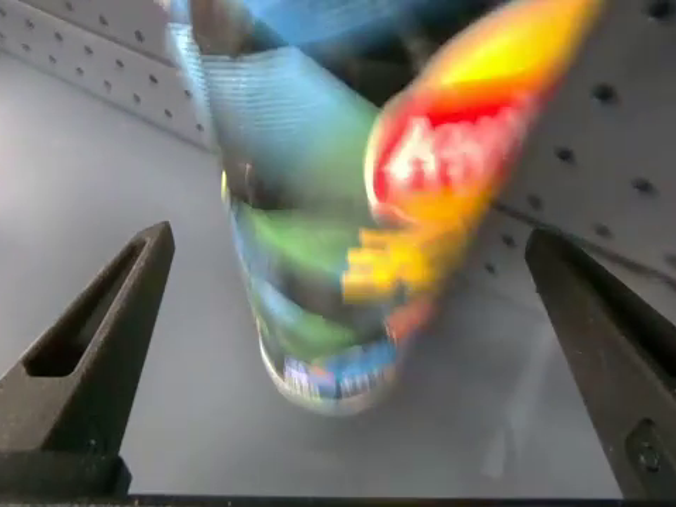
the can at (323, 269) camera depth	10 centimeters.
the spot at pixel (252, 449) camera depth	20 centimeters.
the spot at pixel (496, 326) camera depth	22 centimeters.
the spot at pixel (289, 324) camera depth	13 centimeters.
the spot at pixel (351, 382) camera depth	15 centimeters.
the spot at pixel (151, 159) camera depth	29 centimeters.
